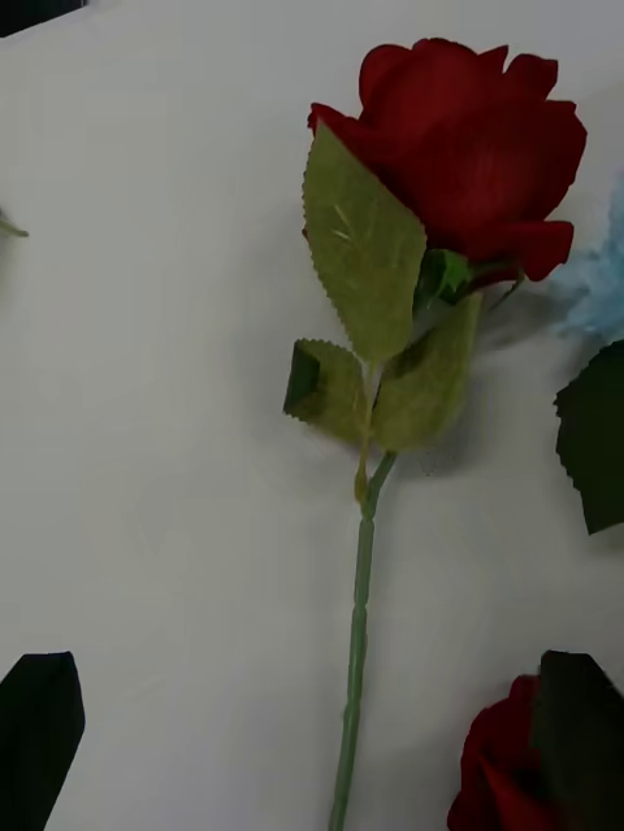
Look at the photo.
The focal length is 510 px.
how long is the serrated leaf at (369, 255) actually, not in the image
67 millimetres.
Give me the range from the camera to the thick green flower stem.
194 millimetres.
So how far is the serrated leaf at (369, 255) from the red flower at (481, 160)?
41 millimetres.
